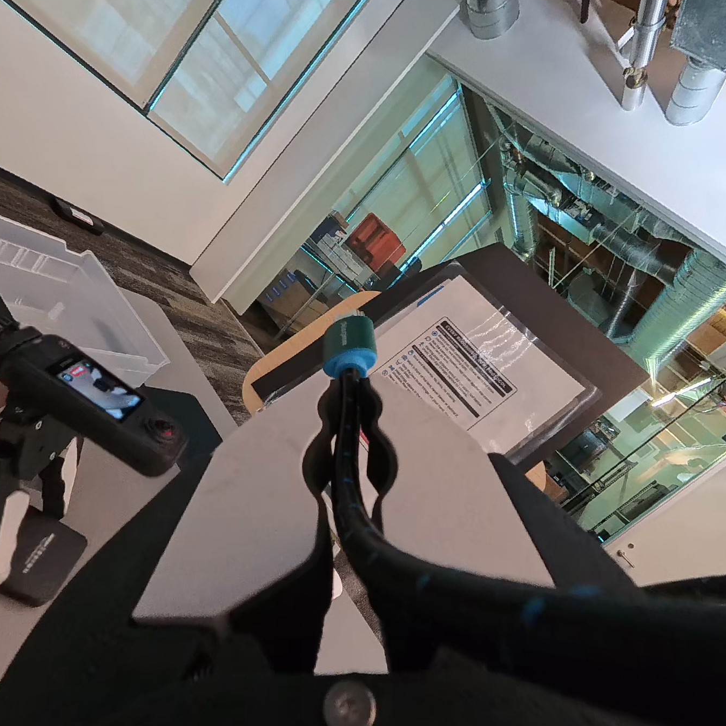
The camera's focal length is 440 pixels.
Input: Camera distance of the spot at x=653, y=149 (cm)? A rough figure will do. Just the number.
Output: 261
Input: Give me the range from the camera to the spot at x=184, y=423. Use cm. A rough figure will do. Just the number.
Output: 63
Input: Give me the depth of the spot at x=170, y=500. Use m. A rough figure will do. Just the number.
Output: 0.08
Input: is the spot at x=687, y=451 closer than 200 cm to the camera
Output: No.
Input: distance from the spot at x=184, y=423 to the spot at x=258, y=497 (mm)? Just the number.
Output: 606
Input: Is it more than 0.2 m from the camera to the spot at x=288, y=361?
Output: Yes.
